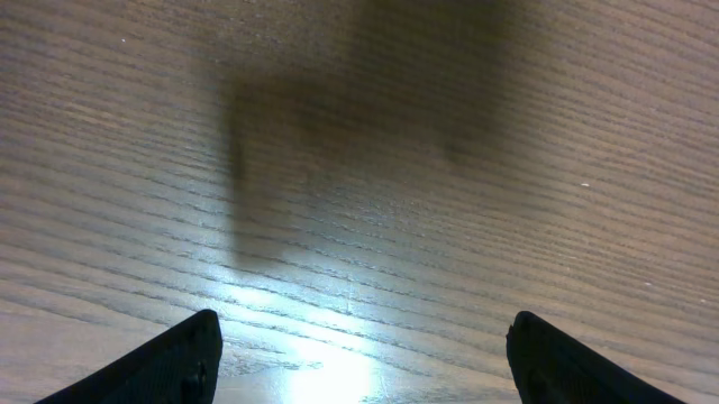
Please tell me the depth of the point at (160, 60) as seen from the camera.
That's 124 millimetres.
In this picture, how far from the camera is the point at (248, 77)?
I'd say 129 millimetres.
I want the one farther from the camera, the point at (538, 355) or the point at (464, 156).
The point at (464, 156) is farther.
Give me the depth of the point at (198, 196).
The point at (198, 196) sits about 135 millimetres away.
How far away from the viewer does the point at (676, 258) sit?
The depth is 163 millimetres.
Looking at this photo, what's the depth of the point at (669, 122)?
I'd estimate 149 millimetres.
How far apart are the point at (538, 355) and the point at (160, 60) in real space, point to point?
My estimate is 144 millimetres.
